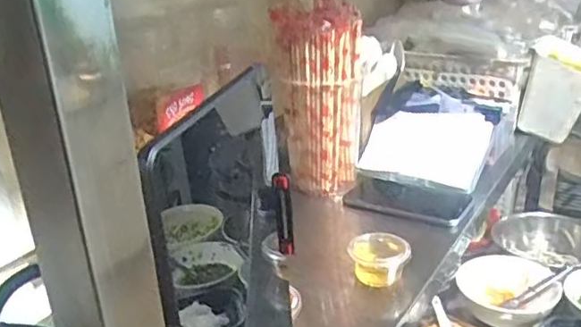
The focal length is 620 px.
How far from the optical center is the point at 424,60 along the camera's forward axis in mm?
966

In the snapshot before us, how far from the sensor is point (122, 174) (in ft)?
0.752

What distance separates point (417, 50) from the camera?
96.1 centimetres

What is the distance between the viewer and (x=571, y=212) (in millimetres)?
1363

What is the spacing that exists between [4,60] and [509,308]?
1028 mm

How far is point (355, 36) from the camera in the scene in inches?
30.85

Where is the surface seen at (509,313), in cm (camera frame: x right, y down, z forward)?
(37.9, 25.9, 105.6)

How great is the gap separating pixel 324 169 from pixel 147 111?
0.241 meters

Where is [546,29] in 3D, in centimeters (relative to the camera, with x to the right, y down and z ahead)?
(41.7, -21.9, 100.2)

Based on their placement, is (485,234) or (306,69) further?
(485,234)

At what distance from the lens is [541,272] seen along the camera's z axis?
117.3 centimetres

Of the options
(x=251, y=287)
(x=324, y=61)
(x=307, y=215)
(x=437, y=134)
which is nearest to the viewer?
(x=251, y=287)

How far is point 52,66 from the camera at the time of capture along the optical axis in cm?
19.9

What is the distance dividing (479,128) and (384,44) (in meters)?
0.242

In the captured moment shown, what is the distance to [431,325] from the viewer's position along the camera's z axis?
1.068m

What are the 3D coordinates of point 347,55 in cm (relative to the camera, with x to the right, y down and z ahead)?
(6.9, -13.0, 74.9)

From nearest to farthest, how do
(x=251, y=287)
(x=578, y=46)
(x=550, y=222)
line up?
(x=251, y=287) < (x=578, y=46) < (x=550, y=222)

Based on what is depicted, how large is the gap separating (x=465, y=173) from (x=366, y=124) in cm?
17.1

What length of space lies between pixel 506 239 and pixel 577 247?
174 millimetres

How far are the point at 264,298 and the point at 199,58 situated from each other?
1.066 feet

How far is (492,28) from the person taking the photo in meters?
1.008

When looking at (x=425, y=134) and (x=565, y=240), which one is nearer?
(x=425, y=134)

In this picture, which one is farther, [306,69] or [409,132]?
[409,132]
